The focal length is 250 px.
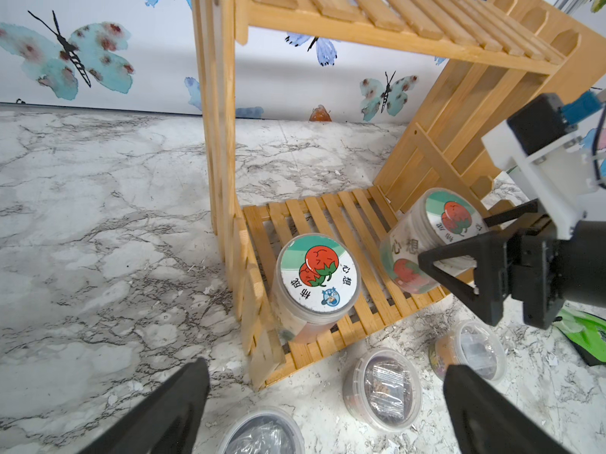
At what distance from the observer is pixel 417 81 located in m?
0.573

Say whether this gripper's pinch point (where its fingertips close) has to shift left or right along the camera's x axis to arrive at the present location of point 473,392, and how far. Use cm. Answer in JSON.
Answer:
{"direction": "right", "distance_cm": 4.3}

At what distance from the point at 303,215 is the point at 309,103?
273 mm

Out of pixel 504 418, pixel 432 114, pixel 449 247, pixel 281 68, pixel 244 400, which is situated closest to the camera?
pixel 504 418

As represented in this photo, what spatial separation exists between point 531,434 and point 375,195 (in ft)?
1.333

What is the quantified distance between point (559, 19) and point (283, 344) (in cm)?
44.6

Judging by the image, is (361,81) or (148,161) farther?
(361,81)

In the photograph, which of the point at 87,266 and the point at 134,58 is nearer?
the point at 87,266

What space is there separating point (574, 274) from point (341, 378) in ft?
0.781

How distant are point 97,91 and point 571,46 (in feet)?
1.939

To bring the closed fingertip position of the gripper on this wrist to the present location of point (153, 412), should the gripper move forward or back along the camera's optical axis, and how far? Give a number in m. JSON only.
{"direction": "back", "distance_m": 0.022}

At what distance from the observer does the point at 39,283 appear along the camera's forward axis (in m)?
0.283

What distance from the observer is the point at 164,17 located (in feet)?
1.256

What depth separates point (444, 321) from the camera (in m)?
0.361

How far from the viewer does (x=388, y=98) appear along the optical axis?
0.584 meters

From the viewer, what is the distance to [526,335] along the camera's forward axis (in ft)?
1.245

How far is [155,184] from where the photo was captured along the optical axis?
1.236 ft

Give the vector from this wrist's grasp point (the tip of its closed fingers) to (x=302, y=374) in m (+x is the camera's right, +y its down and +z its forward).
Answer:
(-0.008, 0.104, 0.192)

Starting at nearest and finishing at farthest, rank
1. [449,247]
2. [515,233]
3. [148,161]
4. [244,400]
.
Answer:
[515,233] → [449,247] → [244,400] → [148,161]

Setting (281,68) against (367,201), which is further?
(281,68)

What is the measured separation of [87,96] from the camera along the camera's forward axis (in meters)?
0.428

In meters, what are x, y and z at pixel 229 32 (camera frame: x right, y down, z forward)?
(-0.029, -0.074, 0.108)

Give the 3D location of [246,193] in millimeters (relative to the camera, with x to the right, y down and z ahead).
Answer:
(-85, -48, 406)

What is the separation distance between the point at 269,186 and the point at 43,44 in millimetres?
333

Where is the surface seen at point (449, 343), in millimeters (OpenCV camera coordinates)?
(175, 130, 286)

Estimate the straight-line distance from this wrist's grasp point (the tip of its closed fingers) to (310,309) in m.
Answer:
0.122

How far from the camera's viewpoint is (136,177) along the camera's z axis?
376 millimetres
